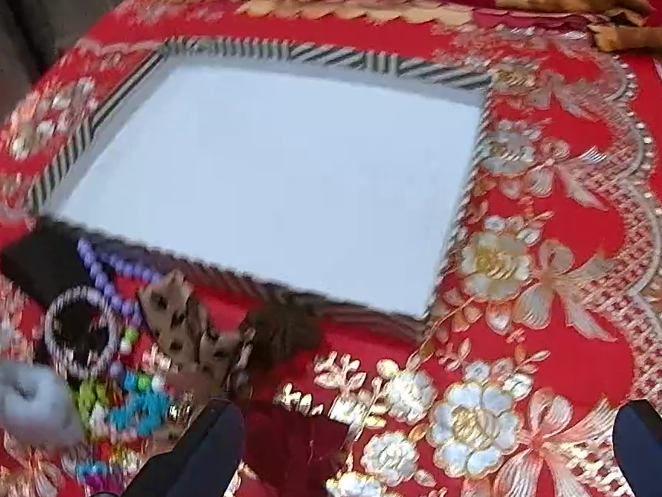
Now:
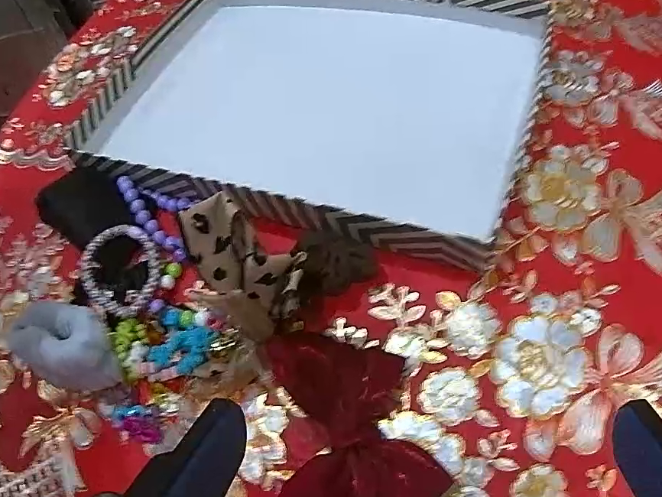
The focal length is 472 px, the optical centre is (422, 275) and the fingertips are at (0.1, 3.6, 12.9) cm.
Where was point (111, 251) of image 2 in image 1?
[72, 313]
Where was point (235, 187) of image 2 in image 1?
[188, 261]
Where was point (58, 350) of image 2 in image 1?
[23, 408]
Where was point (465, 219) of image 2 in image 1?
[402, 292]
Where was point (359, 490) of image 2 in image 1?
out of view
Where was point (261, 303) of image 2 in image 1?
[215, 376]
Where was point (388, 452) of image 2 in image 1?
out of view
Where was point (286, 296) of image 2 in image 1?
[237, 370]
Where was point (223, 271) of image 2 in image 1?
[179, 344]
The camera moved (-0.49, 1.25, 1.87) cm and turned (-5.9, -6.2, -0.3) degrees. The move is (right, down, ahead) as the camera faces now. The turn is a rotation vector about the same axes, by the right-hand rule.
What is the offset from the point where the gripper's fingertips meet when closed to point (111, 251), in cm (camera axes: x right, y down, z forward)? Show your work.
Match in image 1: (72, 313)
Lens distortion: too large to triangulate
Depth by eye ≈ 25.4 cm
Right of the camera ≈ -19.9 cm
Down from the camera ≈ -1.5 cm
Offset = (right, down, depth) - fingertips = (-19.9, -1.5, 25.4) - (0.1, 3.6, 12.9) = (-20.0, -5.1, 12.5) cm
Would closing now pinch that exact spot? no
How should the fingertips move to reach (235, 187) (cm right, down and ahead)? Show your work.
Match in image 1: (188, 261)
Lens distortion: too large to triangulate
Depth by eye ≈ 24.4 cm
Right of the camera ≈ -10.4 cm
Down from the camera ≈ -4.8 cm
Offset = (right, down, depth) - fingertips = (-10.4, -4.8, 24.4) - (0.1, 3.6, 12.9) = (-10.5, -8.4, 11.5) cm
Would closing now pinch that exact spot? no
